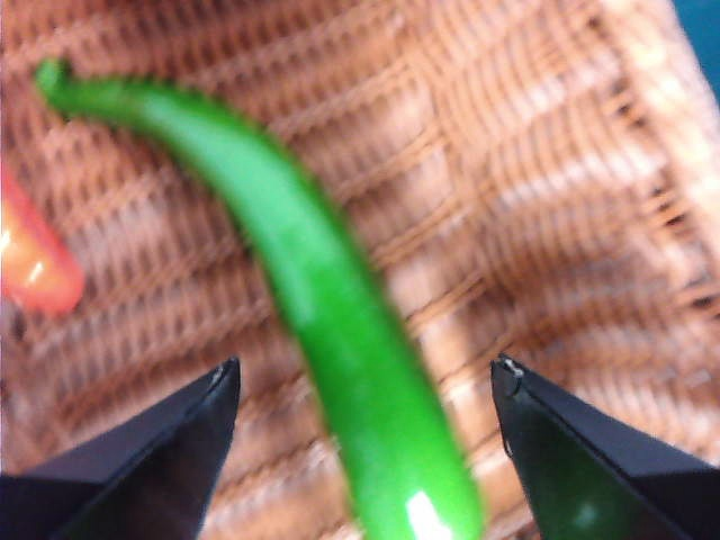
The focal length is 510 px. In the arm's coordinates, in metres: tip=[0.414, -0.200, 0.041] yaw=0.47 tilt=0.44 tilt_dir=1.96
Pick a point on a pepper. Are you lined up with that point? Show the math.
Pepper: at (326, 303)
Going straight down, the gripper lands at: (368, 373)
Error right in the picture ≈ -0.010 m
Error up in the picture ≈ 0.018 m
Picture right, in the arm's axes = (cos(yaw), sin(yaw)) = (cos(0.47), sin(0.47)) = (0.892, 0.453)
Picture up, in the arm's axes = (-sin(yaw), cos(yaw)) = (-0.453, 0.892)
Move = error right × picture right + error up × picture up = -0.010 × (0.892, 0.453) + 0.018 × (-0.453, 0.892) = (-0.017, 0.012) m
Goal = tip + move = (0.414, -0.200) + (-0.017, 0.012) = (0.397, -0.188) m
Distance to move = √((-0.017)² + 0.012²) = 0.021 m
Lined up (within 0.02 m)? 0.021 ≥ 0.02, so no
